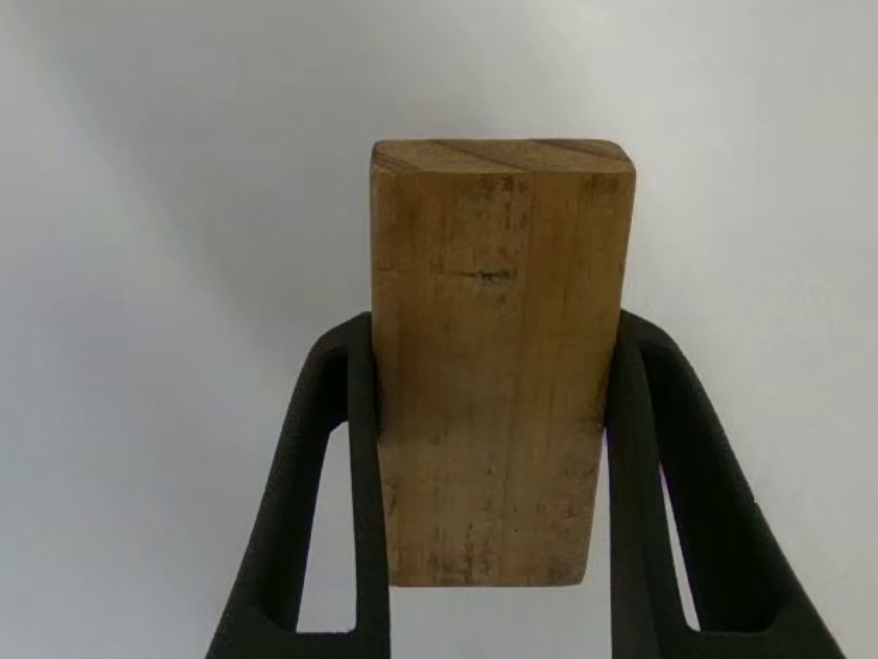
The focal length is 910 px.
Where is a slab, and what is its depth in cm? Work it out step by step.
Position in the image: (500, 296)
Edges: (376, 363), (609, 363)
Apparent span = 609 − 376 = 233 px
Real span ≈ 3.3 cm
Depth = focal length × real span ÷ apparent span = 910 × 3.3 ÷ 233 = 12.9 cm
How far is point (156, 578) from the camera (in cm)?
24.6
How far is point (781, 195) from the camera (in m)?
0.22
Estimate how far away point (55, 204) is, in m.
0.21
